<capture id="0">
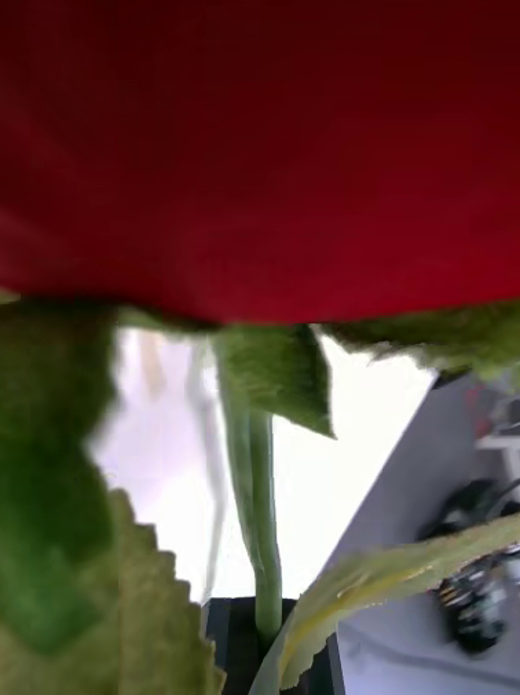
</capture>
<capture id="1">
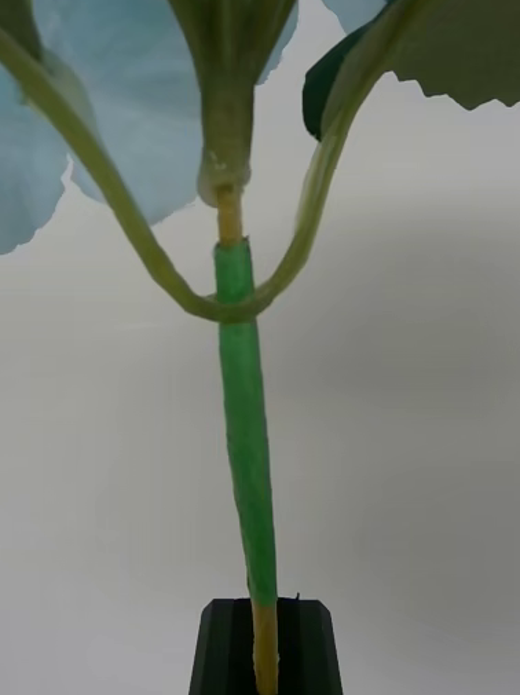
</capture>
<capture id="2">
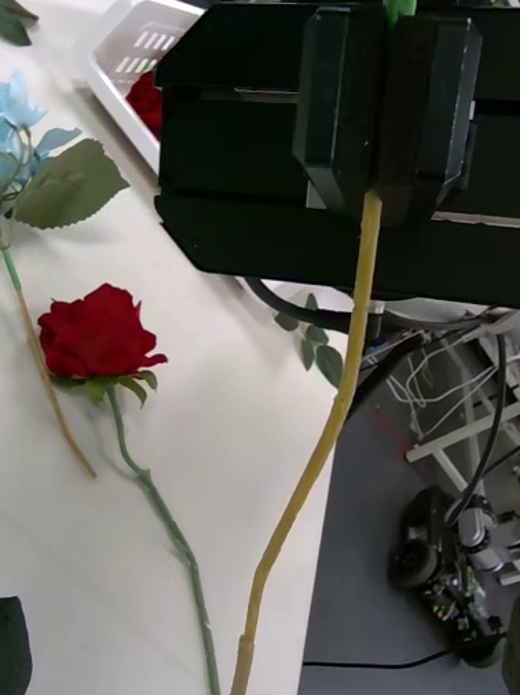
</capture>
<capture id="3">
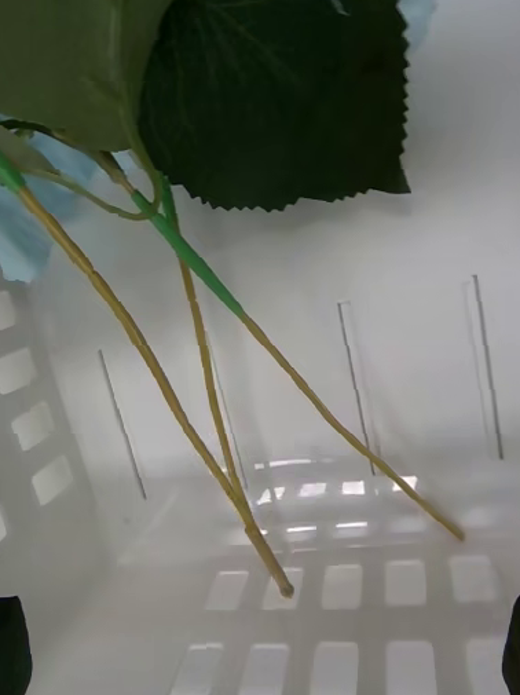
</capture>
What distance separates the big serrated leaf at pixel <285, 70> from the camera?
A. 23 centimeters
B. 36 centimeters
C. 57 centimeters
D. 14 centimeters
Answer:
D.
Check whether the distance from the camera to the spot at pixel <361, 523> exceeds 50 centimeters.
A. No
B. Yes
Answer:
A.
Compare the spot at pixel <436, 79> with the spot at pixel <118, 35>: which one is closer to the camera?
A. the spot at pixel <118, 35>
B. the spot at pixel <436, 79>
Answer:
A.
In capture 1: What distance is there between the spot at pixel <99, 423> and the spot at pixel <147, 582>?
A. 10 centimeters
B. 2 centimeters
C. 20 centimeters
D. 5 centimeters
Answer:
A.
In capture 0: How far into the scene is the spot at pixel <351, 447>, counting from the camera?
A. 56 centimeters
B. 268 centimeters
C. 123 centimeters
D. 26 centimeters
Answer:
A.
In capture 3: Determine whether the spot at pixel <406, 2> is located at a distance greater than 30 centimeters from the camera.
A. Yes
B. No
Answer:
B.
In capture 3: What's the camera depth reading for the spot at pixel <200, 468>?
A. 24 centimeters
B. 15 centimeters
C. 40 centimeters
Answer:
A.
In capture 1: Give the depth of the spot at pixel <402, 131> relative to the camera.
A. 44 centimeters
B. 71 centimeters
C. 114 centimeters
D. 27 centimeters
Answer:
D.
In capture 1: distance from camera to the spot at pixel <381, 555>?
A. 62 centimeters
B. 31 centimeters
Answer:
B.
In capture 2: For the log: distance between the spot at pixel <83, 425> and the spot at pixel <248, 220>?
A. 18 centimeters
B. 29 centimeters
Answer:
B.
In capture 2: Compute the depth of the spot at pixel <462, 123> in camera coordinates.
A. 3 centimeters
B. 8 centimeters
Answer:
B.
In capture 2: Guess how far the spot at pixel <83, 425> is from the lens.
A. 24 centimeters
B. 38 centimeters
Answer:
B.
